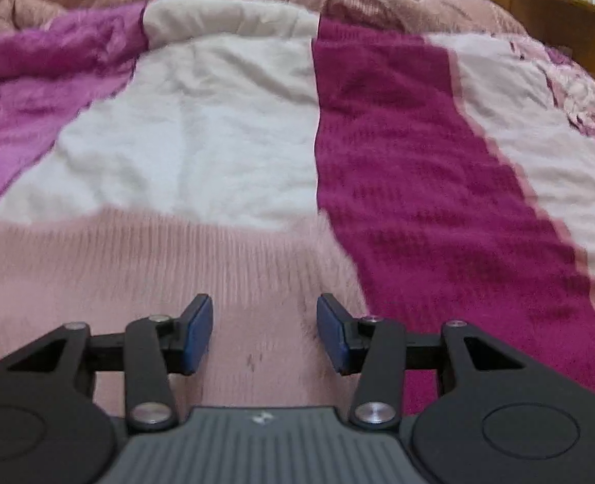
Looking at this photo, what's the depth of the bedspread at x=413, y=180?
A: 17 inches
B: 7 inches
C: 5 inches
D: 11 inches
Answer: D
Can you tell how far pixel x=392, y=191 is from the camera?
A: 21 inches
B: 11 inches
C: 6 inches
D: 39 inches
Answer: B
Checking: how far is the pale pink knitted garment at x=63, y=283 from my camera right now?
A: 8 inches
B: 4 inches
Answer: A
